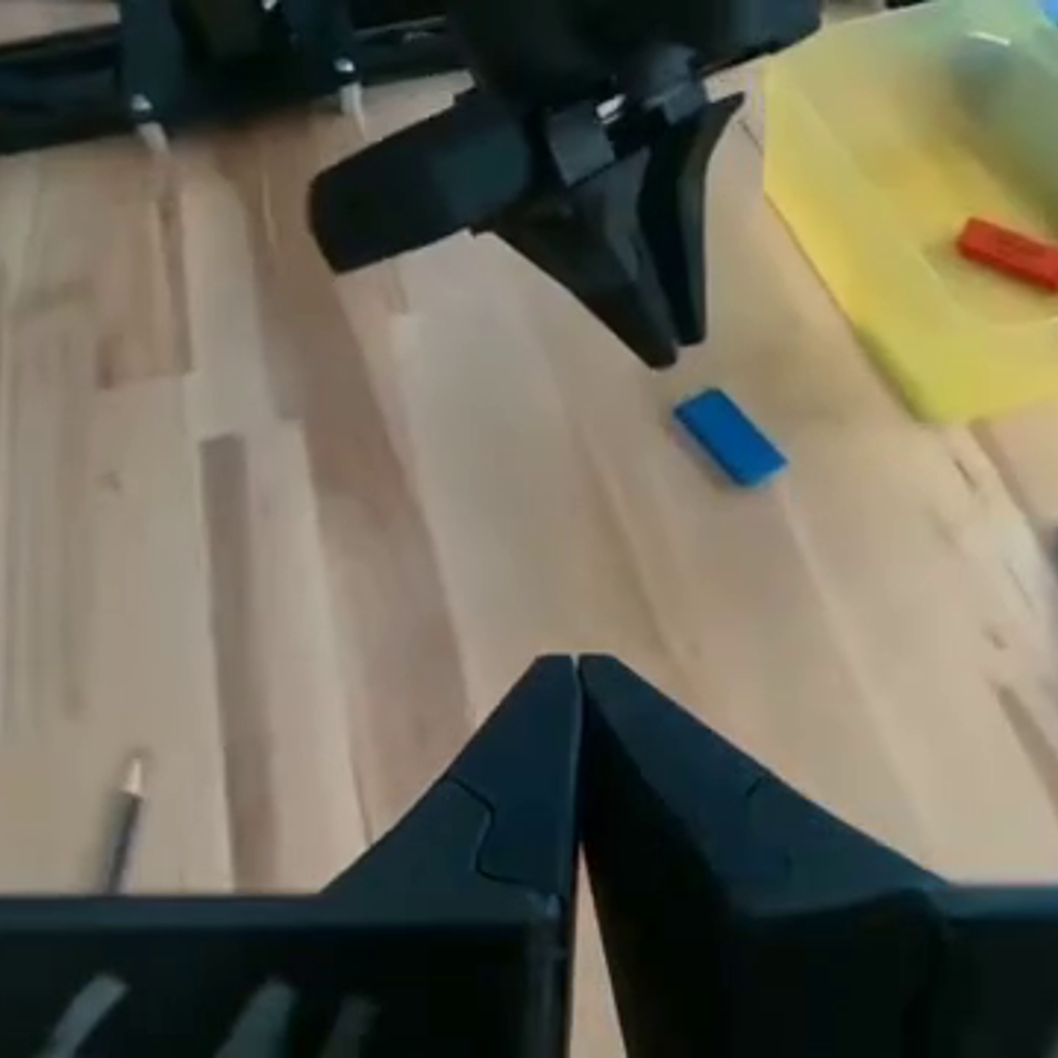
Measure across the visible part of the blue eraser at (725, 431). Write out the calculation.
True span: about 4.5 cm
Endpoints: (695, 398), (766, 477)
Span in the image = sqrt((766 - 695)^2 + (477 - 398)^2) = 106 px
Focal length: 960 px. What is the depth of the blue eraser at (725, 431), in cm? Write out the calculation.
Distance from the camera = focal length * true span / span in the image = 960 * 4.5 / 106 = 40.8 cm
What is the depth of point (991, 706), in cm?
33.0
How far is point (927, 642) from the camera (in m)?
0.344
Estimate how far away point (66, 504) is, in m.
0.394
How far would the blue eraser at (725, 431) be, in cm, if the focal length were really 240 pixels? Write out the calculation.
Distance from the camera = focal length * true span / span in the image = 240 * 4.5 / 106 = 10.2 cm
